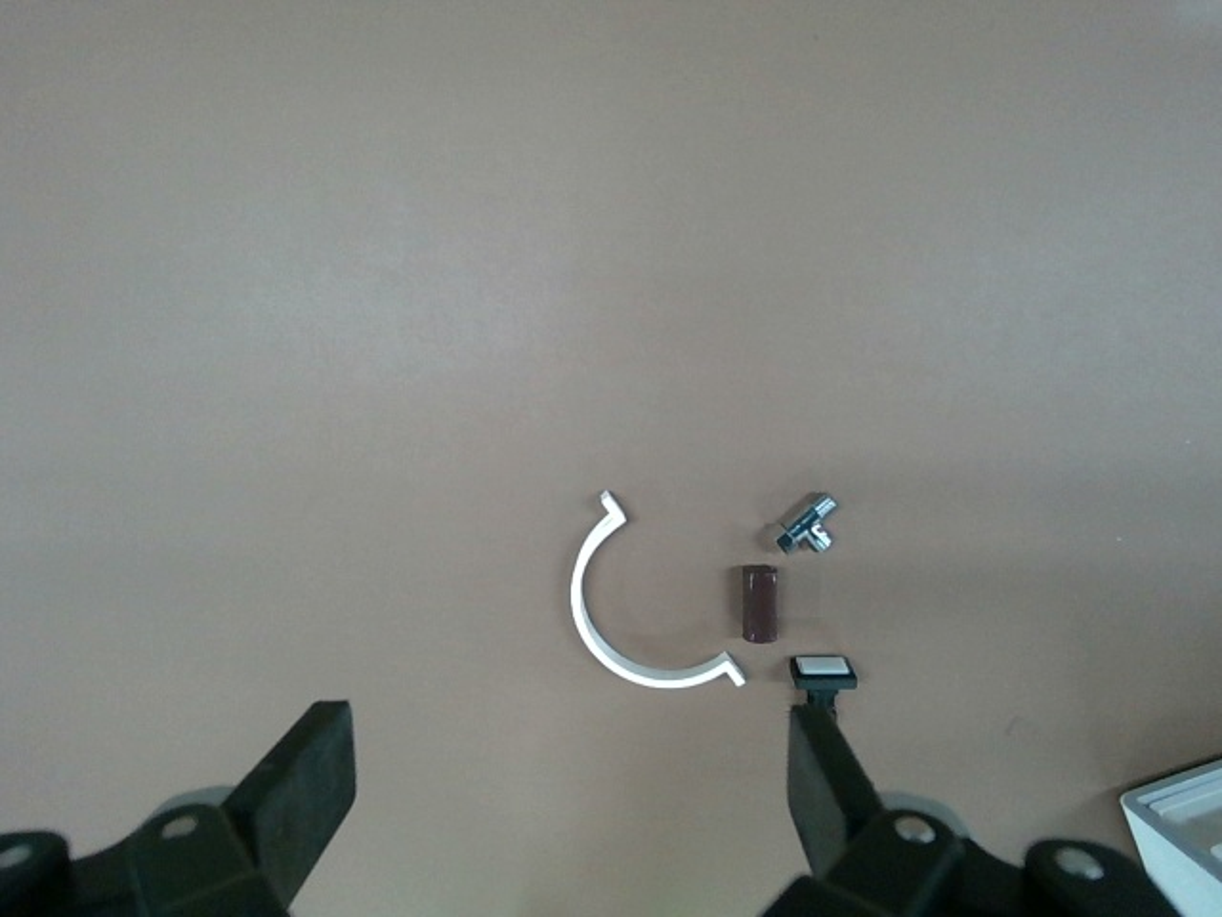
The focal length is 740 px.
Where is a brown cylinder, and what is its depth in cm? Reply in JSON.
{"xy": [757, 577], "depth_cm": 61.4}
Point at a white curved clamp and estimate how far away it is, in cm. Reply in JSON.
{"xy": [631, 669], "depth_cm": 63.5}
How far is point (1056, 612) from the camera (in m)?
0.632
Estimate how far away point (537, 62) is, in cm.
59.6
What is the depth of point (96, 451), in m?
0.650
